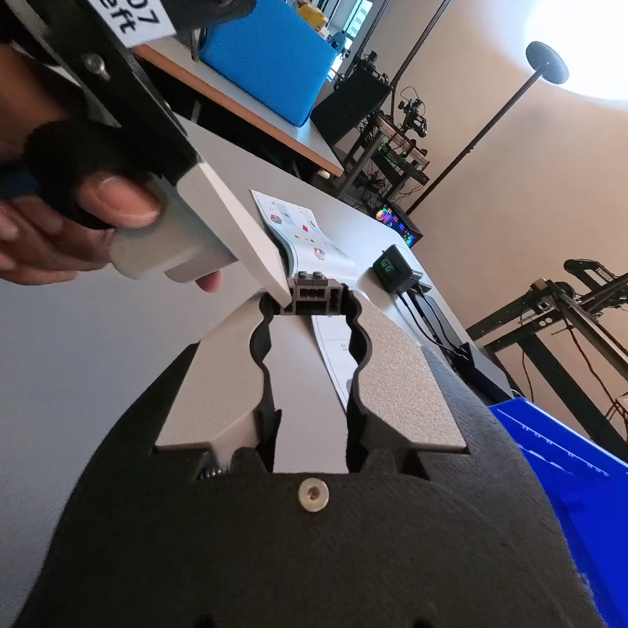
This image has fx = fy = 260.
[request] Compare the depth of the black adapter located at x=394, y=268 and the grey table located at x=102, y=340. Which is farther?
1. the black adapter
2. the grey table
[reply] 1.
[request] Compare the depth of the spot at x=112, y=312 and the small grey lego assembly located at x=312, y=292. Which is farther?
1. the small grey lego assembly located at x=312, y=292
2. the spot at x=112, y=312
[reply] 2.
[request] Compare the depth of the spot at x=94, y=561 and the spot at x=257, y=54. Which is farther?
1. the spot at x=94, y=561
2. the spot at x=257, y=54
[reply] 2.
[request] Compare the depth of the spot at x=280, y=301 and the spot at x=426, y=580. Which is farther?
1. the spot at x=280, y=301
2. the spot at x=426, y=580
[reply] 1.
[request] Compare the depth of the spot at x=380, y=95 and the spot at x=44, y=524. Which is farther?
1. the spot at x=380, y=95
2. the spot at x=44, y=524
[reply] 1.
